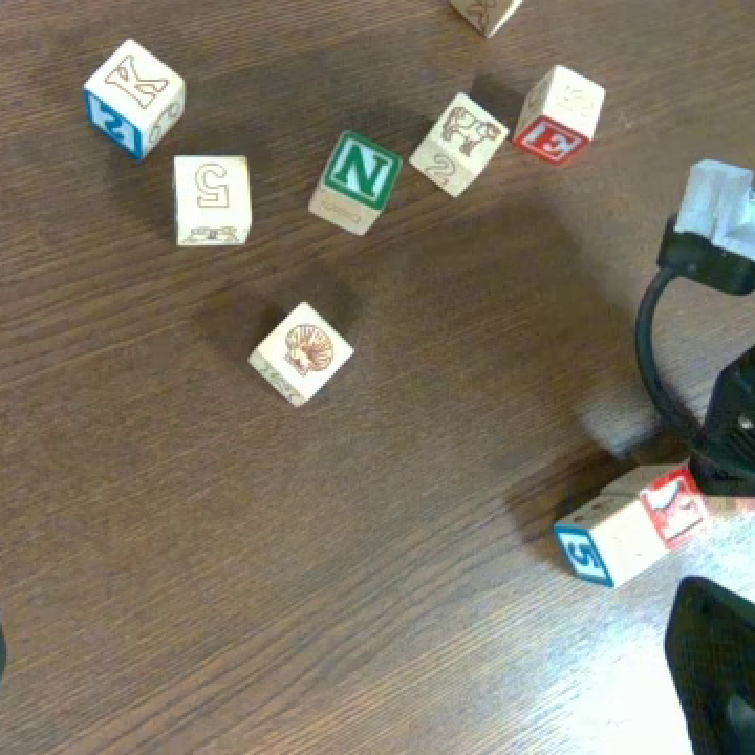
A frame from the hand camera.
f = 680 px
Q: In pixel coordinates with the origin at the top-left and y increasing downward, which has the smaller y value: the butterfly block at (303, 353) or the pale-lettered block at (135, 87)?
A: the pale-lettered block
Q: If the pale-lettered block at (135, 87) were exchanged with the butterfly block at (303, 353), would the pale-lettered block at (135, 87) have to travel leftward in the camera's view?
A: no
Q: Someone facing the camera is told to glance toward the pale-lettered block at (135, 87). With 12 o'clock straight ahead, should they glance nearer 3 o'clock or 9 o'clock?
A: 3 o'clock
